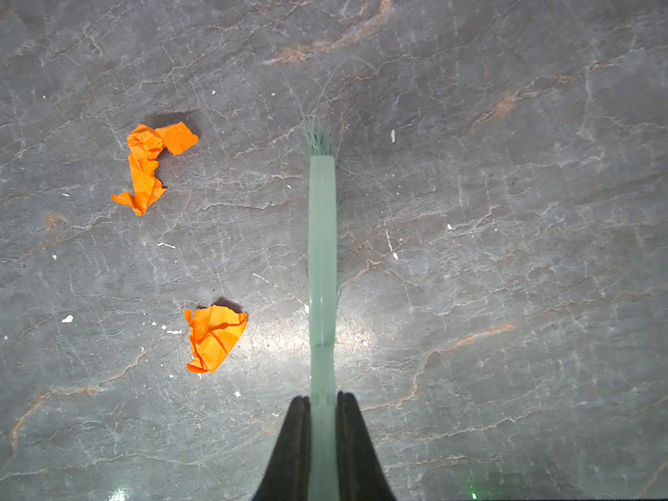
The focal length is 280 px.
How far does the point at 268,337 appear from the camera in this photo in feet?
0.811

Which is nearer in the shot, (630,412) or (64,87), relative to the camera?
(64,87)

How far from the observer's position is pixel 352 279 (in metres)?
0.239

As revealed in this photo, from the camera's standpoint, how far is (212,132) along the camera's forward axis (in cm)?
21.8

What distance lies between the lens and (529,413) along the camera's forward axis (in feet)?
0.860

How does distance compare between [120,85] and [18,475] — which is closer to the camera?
[120,85]

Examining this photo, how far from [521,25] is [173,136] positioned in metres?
0.272

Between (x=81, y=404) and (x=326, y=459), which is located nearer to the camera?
(x=326, y=459)

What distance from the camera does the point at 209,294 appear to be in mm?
240

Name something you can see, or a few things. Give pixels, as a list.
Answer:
- brush (322, 242)

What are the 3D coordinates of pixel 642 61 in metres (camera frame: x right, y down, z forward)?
(0.224, -0.129, 0.215)

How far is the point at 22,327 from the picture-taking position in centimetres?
24.4

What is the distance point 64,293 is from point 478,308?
36.4cm

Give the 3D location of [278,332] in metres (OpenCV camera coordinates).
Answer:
(-0.050, 0.068, 0.247)

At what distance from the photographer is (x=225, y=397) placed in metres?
0.257

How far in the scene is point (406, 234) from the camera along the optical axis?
23.4cm

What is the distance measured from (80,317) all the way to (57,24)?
223mm

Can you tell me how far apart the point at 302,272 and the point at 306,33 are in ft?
0.565
